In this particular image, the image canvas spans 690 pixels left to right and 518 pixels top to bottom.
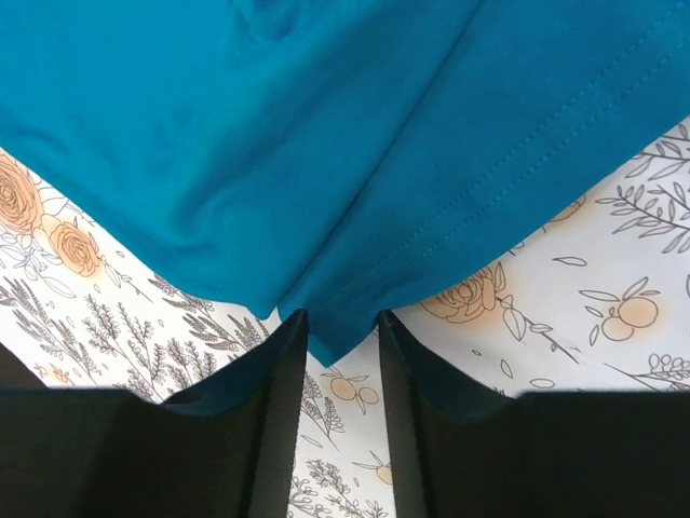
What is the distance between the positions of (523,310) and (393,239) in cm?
4.7

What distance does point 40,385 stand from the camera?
25.9 cm

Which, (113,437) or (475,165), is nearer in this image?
(113,437)

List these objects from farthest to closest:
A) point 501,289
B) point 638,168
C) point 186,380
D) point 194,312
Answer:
1. point 186,380
2. point 194,312
3. point 501,289
4. point 638,168

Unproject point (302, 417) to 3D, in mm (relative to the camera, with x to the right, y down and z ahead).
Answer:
(-19, 70, 188)

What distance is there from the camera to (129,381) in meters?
0.22

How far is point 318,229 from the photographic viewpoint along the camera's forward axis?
136 mm

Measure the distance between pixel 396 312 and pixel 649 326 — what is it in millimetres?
75

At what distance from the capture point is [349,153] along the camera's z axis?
0.12 meters

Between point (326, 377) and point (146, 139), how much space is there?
0.372 feet

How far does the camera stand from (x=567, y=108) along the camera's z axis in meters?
0.10

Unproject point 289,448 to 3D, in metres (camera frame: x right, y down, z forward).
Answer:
(-0.013, 0.043, 0.096)

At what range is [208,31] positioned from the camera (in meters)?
0.13

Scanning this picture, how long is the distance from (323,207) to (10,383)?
271 mm

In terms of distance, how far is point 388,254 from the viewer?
0.14 meters

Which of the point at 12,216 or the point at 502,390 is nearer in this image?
the point at 502,390

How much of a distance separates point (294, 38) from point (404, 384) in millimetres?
93

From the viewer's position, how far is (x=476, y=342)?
143 millimetres

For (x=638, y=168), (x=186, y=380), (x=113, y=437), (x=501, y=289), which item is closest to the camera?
(x=113, y=437)

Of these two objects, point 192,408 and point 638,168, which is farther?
point 638,168

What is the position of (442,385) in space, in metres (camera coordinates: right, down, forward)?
(0.019, 0.024, 0.081)

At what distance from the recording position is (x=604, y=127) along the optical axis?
0.340ft

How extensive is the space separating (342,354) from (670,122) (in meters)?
0.12
